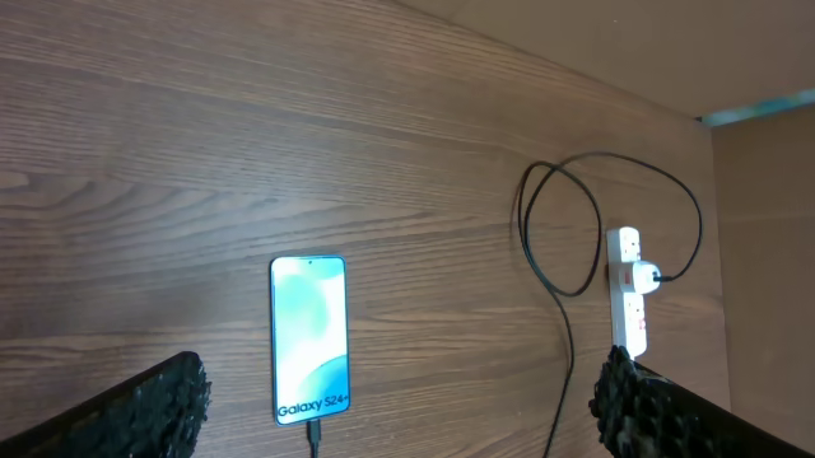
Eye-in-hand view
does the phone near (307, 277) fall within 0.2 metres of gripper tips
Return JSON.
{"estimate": false}
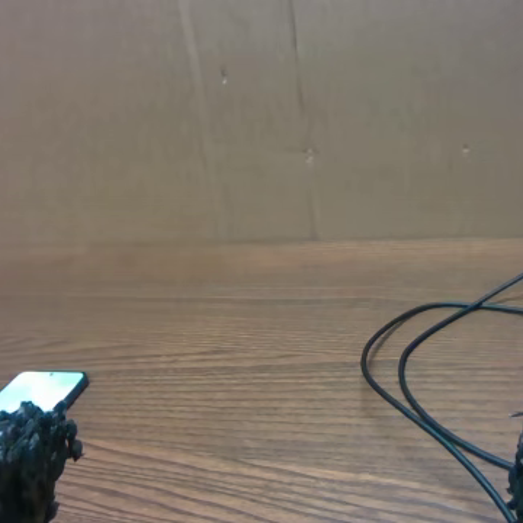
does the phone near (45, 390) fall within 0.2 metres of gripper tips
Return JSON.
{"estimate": false}
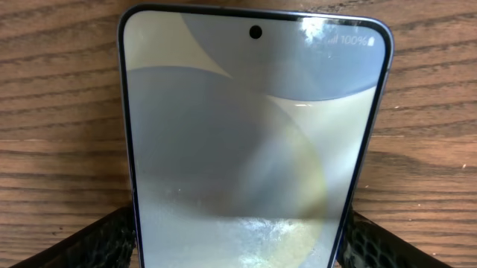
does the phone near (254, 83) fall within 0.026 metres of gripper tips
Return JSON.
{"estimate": false}
